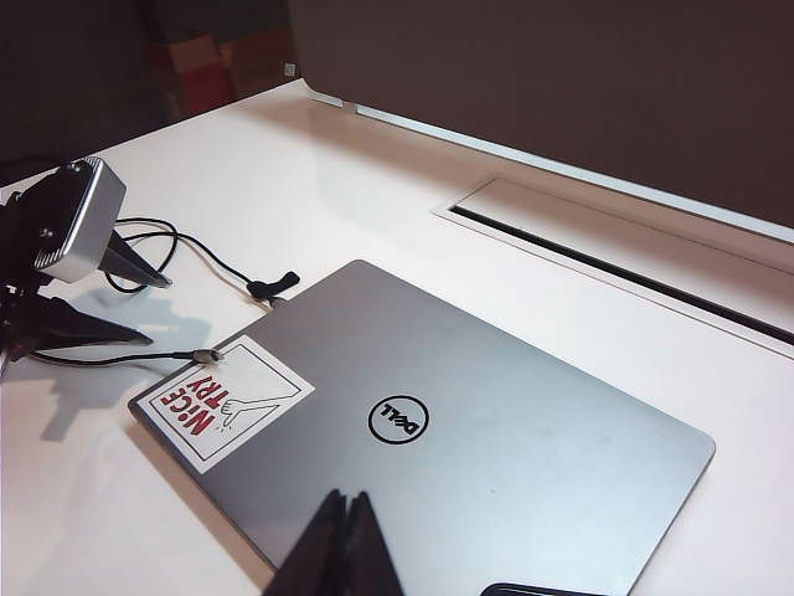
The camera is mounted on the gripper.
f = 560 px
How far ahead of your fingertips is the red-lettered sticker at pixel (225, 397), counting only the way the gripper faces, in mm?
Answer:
237 mm.
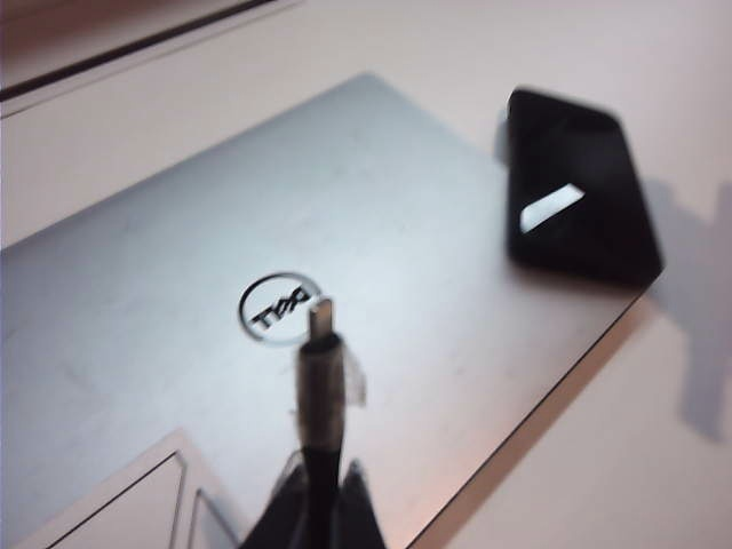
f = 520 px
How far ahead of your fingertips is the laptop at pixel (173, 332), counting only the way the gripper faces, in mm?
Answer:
128 mm.
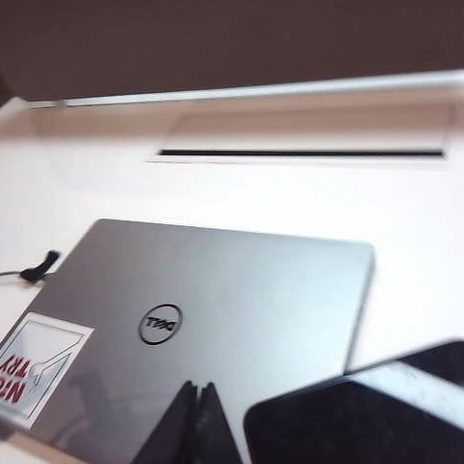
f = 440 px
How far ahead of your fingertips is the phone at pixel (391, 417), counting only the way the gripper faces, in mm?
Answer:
111 mm.
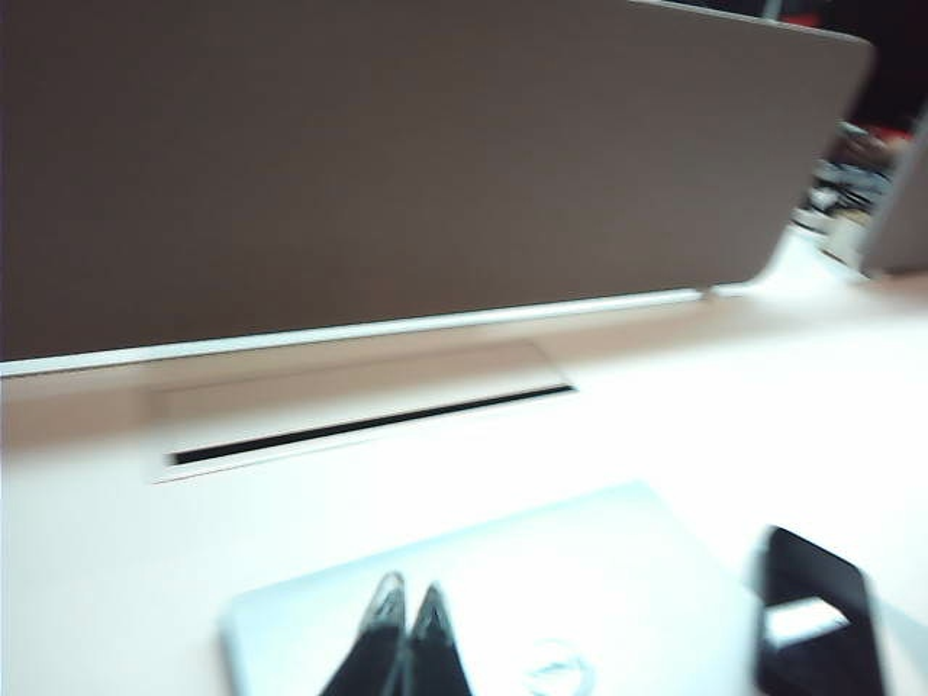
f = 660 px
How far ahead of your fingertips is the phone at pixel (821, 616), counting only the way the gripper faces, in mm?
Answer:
235 mm.
